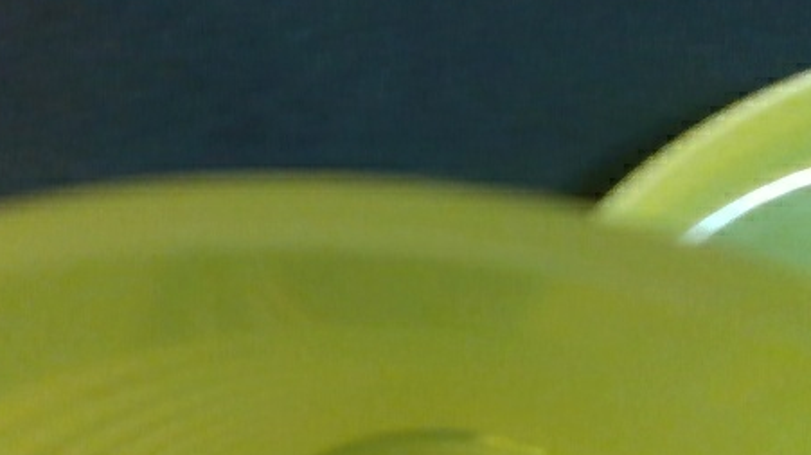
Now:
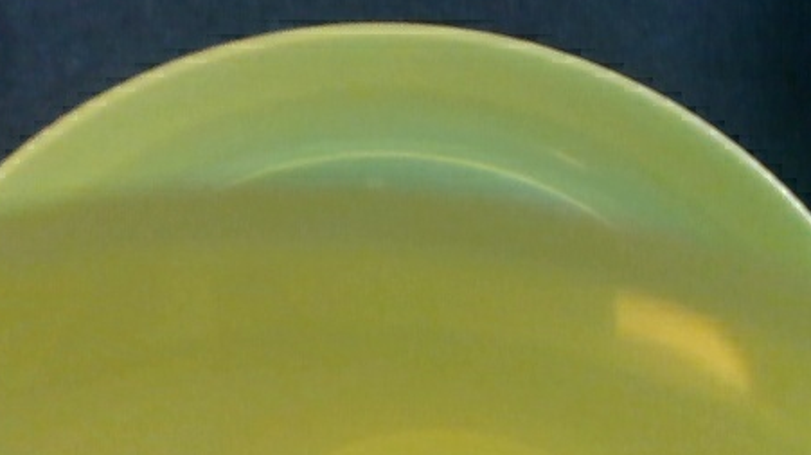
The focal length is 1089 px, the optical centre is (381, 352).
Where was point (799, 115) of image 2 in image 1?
out of view
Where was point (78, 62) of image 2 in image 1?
[715, 46]
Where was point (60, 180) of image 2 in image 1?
[729, 155]
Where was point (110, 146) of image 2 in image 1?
[777, 128]
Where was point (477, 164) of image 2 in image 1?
out of view
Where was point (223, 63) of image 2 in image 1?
out of view
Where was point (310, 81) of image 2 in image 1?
out of view
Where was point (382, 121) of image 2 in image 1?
out of view
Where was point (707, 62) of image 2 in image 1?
out of view
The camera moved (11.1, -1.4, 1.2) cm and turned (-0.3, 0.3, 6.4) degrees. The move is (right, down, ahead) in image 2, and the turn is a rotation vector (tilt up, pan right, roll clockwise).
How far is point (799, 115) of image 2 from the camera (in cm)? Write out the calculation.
Same point in image 1: out of view, so can't triangulate
Depth: about 20.0 cm
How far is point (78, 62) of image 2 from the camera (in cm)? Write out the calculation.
Same point in image 1: (715, 46)
Lens distortion: small
With the camera's turn undone = (715, 46) rotated by (0.3, -0.3, -6.4) degrees = (673, 5)
Parallax in x = 673 - 78 = 595 px
Pixels from centre = 673 - 381 = 292 px
Depth = (focal length * move right - pixels from centre * move ahead) / parallax = (1089 * 11.1 - 292 * 1.2) / 595 = (12087.9 - 350.4) / 595 = 11737.5 / 595 = 19.7 cm
